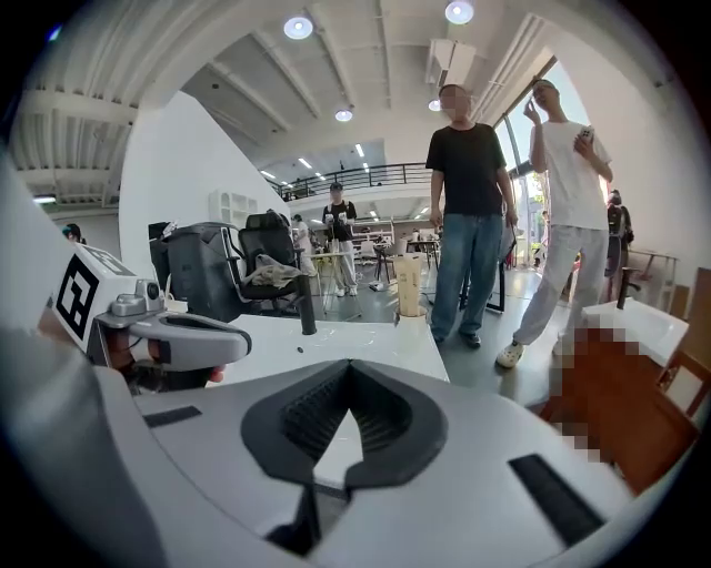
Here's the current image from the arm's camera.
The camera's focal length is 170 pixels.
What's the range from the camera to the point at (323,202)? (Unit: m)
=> 5.787
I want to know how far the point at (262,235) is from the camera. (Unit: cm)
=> 160.0
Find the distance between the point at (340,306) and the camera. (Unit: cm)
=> 199.7
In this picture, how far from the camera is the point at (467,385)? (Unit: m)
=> 0.714
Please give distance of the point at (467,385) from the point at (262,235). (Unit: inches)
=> 81.2
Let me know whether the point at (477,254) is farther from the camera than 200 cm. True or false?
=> false
